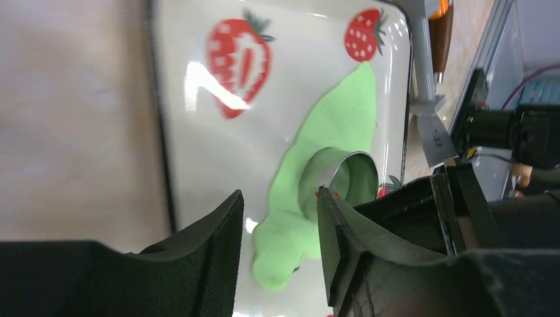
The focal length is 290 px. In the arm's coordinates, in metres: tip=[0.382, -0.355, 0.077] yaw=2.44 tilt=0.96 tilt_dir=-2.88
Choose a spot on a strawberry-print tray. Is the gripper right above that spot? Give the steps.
Strawberry-print tray: pixel (253, 56)
Where the gripper would land: (233, 178)
Error right in the picture ≈ 0.015 m
Error up in the picture ≈ 0.080 m
Picture right, in the arm's axes = (cos(yaw), sin(yaw)) = (cos(2.44), sin(2.44)) = (-0.764, 0.645)
Picture up, in the arm's axes = (-sin(yaw), cos(yaw)) = (-0.645, -0.764)
Move = error right × picture right + error up × picture up = 0.015 × (-0.764, 0.645) + 0.080 × (-0.645, -0.764) = (-0.063, -0.051) m
Goal = tip + move = (0.382, -0.355) + (-0.063, -0.051) = (0.319, -0.406) m
Length of the move = √((-0.063)² + (-0.051)²) = 0.081 m
Lined up (within 0.02 m)? 0.081 ≥ 0.02, so no
